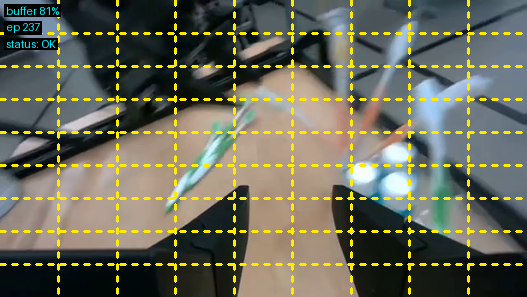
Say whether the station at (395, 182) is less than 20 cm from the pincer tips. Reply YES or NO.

YES

